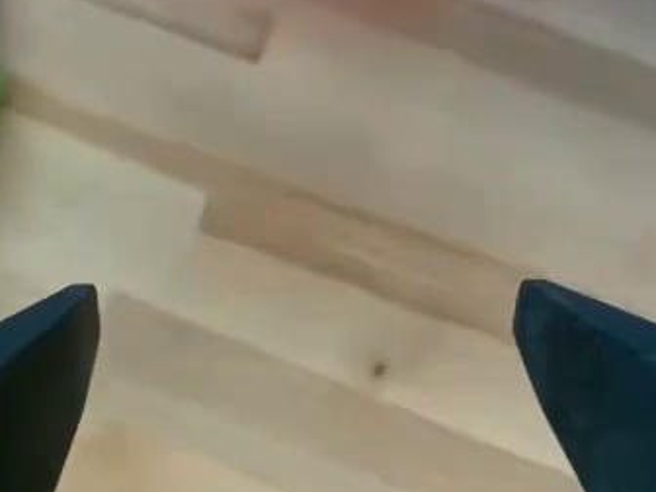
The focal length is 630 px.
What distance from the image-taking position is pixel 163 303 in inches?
8.50

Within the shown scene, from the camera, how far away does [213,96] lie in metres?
0.205

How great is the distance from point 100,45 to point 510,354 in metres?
0.170

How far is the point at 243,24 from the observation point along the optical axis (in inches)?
7.95

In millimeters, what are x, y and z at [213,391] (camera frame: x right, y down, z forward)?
(-40, 50, 221)

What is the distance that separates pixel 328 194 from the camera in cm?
21.0

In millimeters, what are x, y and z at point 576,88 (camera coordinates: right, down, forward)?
(77, -50, 206)

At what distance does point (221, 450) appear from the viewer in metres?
0.225

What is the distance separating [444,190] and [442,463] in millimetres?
94

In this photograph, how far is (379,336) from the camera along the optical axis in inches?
8.57

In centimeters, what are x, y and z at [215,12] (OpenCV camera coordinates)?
(-3.7, -7.6, 20.1)

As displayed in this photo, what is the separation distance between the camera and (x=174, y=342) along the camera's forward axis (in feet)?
0.716

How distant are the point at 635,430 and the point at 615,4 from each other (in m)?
0.160

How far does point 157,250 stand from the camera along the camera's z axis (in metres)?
0.213

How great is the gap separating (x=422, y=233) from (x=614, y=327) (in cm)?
12.3

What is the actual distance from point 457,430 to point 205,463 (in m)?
0.088

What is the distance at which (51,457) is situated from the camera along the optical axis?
8.6 cm

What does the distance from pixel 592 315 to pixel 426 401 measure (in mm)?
134
